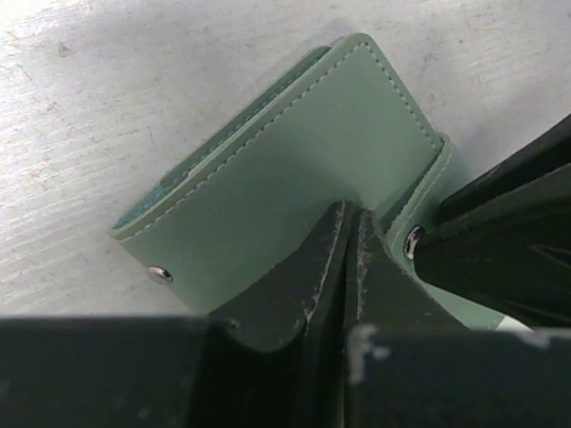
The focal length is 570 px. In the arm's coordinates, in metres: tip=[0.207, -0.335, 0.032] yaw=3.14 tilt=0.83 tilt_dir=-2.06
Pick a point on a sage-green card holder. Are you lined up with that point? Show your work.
Sage-green card holder: pixel (337, 133)
Going straight down, the gripper lands at: (327, 204)
Gap right in the image ≈ -0.002 m
Gap up in the image ≈ 0.023 m
Image right, in the arm's axes = (cos(yaw), sin(yaw)) = (cos(3.14), sin(3.14)) = (-1.000, 0.002)
Image up, in the arm's axes = (-sin(yaw), cos(yaw)) = (-0.002, -1.000)
Move = gap right · image right + gap up · image up = -0.002 · (-1.000, 0.002) + 0.023 · (-0.002, -1.000) = (0.002, -0.023) m
Target = tip + move = (0.207, -0.335) + (0.002, -0.023) = (0.209, -0.358) m
Length of the move = √(0.002² + (-0.023)²) = 0.023 m
Lined up (within 0.02 m)? 0.023 ≥ 0.02, so no
